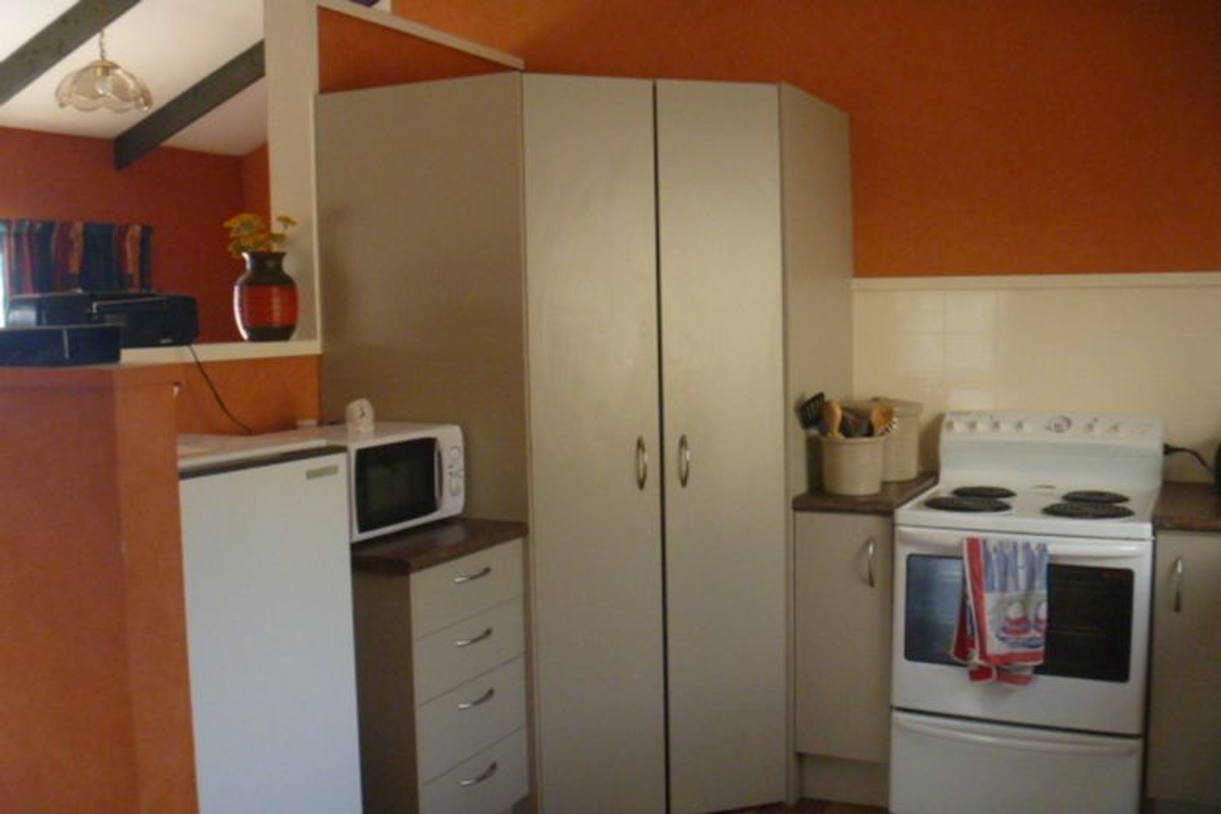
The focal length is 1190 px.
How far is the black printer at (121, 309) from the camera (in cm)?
279.1
